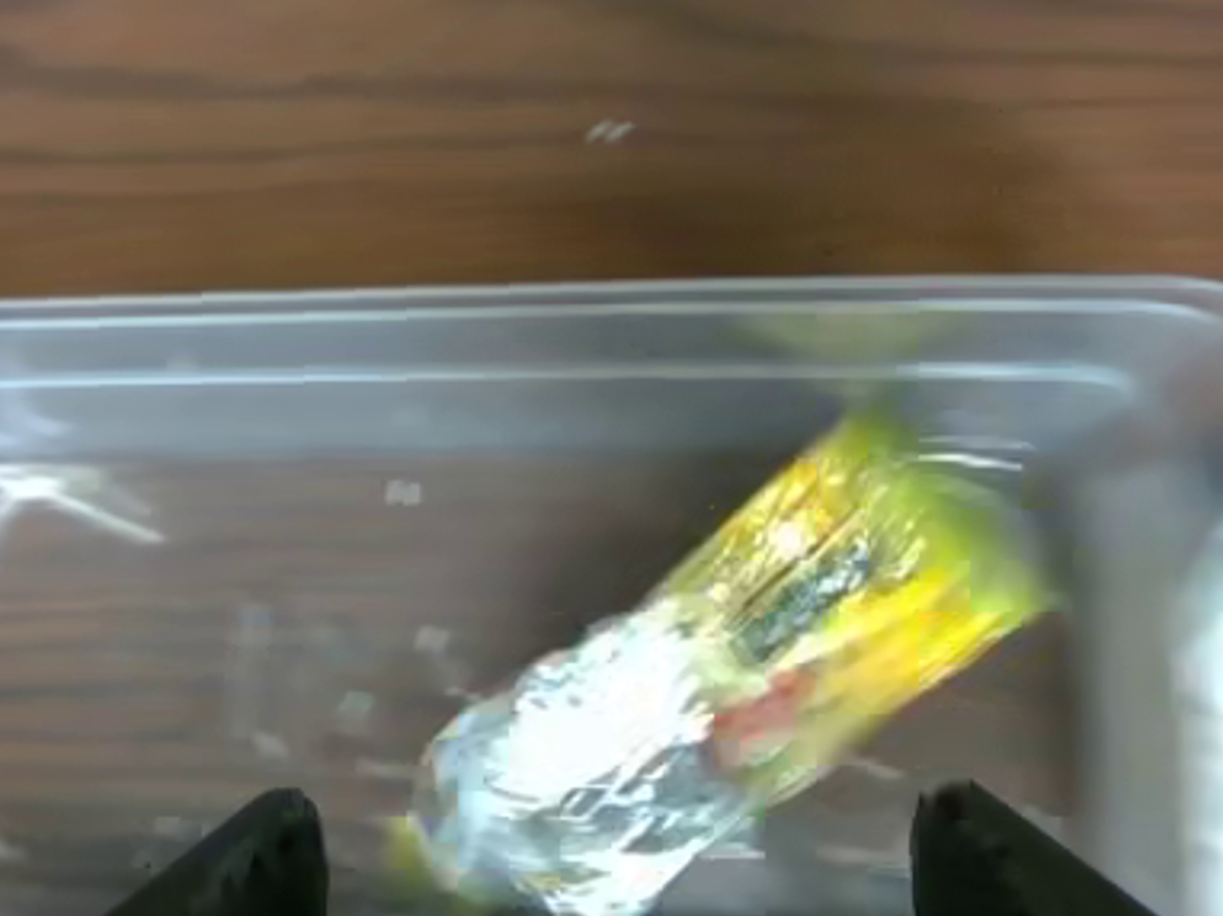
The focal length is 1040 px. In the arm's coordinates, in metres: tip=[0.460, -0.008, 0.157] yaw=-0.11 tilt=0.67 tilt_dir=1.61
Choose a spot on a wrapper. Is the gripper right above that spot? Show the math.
Wrapper: pixel (737, 680)
Going straight down, the gripper lands at: (680, 758)
Offset right in the picture ≈ 0.011 m
Offset up in the picture ≈ 0.016 m
Picture right, in the arm's axes = (cos(yaw), sin(yaw)) = (cos(-0.11), sin(-0.11)) = (0.994, -0.110)
Picture up, in the arm's axes = (-sin(yaw), cos(yaw)) = (0.110, 0.994)
Move = offset right × picture right + offset up × picture up = 0.011 × (0.994, -0.110) + 0.016 × (0.110, 0.994) = (0.013, 0.015) m
Target = tip + move = (0.460, -0.008) + (0.013, 0.015) = (0.473, 0.007) m
Length of the move = √(0.013² + 0.015²) = 0.01985 m
Lined up (within 0.02 m)? 0.01985 < 0.02, so yes
